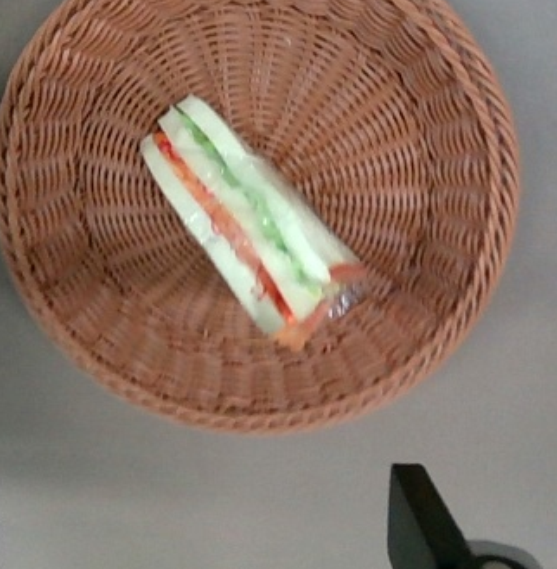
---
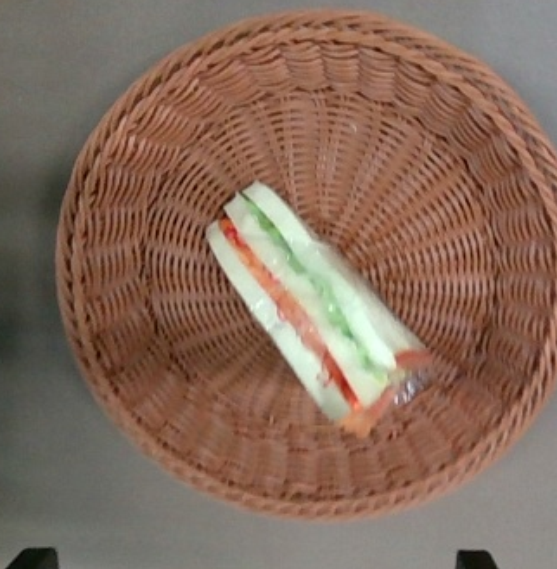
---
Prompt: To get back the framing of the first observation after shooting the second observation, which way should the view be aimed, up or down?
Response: down

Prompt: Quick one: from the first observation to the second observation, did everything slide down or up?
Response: down

